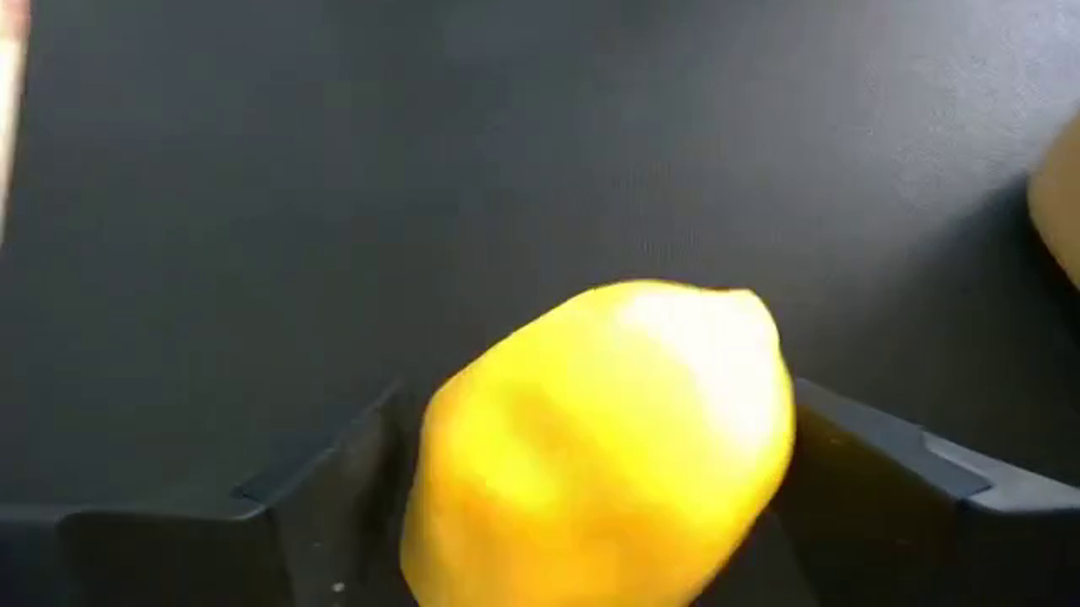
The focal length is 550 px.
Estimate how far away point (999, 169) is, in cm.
16.0
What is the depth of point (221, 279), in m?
0.145
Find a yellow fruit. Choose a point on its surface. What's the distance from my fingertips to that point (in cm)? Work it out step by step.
Where the fingertips would meet: at (592, 398), depth ≈ 10.9 cm
Yellow fruit: at (604, 440), depth ≈ 8.0 cm
Forward = object depth − fingertip depth = 8.0 − 10.9 = -2.9 cm
Right of the fingertips ≈ -0.1 cm
Down from the fingertips ≈ 0.1 cm
Total distance = √(forward² + right² + down²) = √((-2.9)² + (-0.1)² + 0.1²) = 2.9 cm
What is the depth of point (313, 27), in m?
0.188
